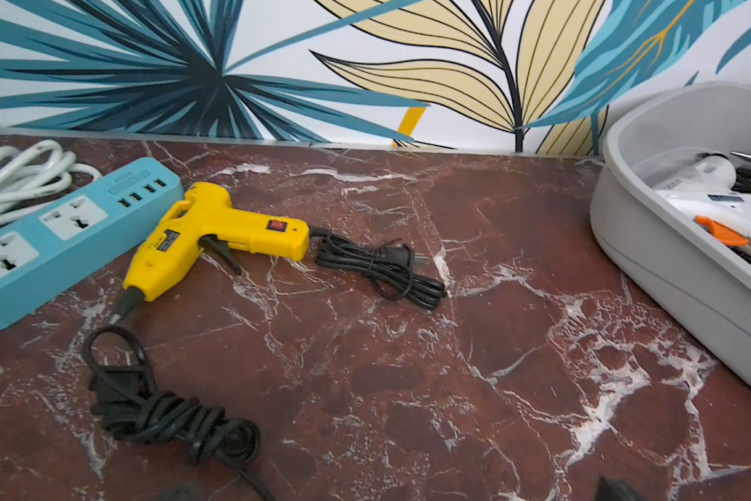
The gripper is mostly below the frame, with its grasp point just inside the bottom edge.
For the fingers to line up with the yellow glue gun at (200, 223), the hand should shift 6 inches to the left.
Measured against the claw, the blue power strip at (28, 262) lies left.
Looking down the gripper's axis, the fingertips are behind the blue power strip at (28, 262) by 8 inches.
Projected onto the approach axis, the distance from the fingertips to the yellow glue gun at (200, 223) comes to 10 inches.
